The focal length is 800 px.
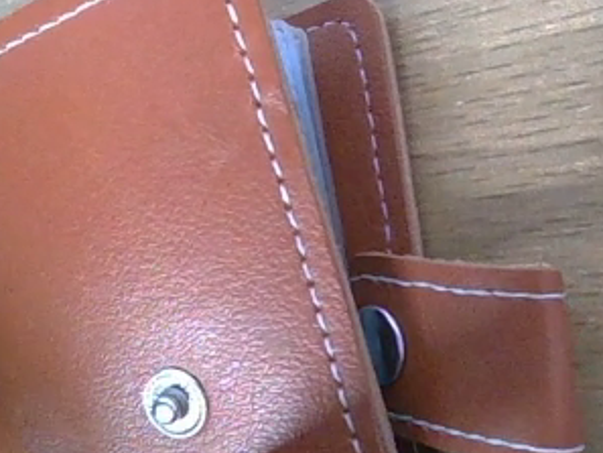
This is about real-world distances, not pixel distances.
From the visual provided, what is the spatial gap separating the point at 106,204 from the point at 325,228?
2.8 cm

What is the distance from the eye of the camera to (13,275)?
0.105 m

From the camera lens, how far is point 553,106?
9.2 cm

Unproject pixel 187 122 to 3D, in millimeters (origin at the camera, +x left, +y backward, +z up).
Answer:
(13, -92, 12)

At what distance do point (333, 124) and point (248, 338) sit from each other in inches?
1.21

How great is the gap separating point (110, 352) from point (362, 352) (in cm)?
3.3

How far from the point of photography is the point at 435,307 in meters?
0.087

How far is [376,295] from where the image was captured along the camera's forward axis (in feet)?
0.305

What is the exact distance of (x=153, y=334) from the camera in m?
0.094

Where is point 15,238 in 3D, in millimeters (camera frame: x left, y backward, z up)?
(37, -104, -2)

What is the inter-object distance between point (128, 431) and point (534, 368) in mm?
49

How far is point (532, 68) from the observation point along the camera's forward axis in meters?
0.094

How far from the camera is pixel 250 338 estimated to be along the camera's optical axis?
89 millimetres

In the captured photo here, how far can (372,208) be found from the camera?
0.099 meters

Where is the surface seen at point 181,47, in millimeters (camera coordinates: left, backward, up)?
(13, -92, 20)

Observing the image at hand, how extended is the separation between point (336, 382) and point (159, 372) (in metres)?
0.023

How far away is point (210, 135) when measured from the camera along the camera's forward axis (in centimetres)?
9.1

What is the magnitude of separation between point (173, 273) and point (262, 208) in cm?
1.4
